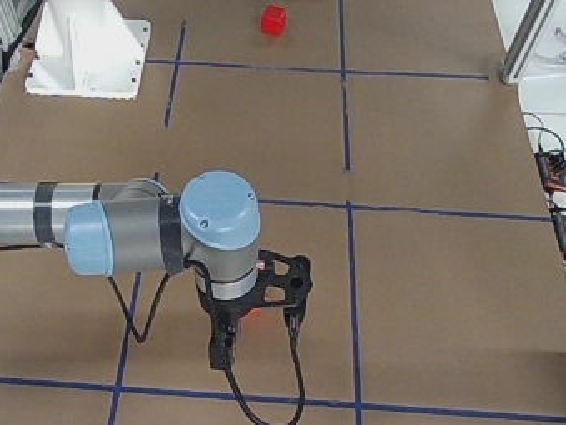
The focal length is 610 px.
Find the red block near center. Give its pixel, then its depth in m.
(273, 19), 1.518 m
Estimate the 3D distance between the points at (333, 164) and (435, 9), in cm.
61.7
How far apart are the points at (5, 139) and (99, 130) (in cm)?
20.2
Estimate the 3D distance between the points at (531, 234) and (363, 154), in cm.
36.6
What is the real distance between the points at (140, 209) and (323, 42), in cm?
106.1
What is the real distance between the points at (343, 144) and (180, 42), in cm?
49.7
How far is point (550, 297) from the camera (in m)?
1.121
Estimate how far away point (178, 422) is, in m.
0.990
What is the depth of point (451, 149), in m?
1.329
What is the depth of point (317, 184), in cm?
127.2
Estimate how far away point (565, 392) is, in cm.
102.0
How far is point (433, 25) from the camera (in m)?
1.571
